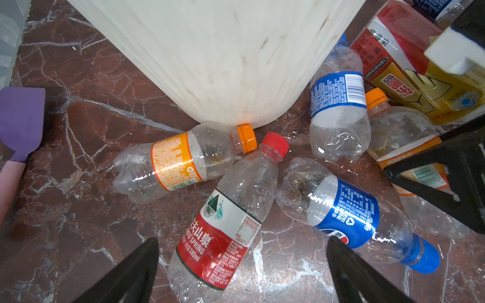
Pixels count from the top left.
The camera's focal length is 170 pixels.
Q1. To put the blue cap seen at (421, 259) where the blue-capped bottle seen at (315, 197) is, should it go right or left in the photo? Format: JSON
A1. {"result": "left"}

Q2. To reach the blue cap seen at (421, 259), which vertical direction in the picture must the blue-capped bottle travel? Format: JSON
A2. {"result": "down"}

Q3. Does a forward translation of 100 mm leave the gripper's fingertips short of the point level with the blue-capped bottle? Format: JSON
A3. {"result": false}

